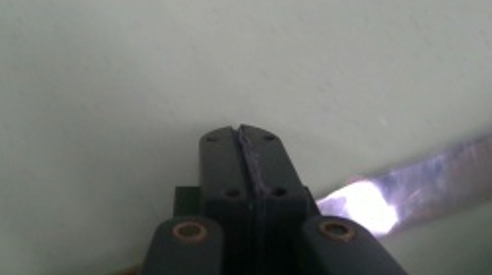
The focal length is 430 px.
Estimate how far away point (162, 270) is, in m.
0.062
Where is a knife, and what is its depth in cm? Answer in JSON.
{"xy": [485, 167], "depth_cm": 10.8}
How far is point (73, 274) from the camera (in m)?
0.116
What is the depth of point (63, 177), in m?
0.117
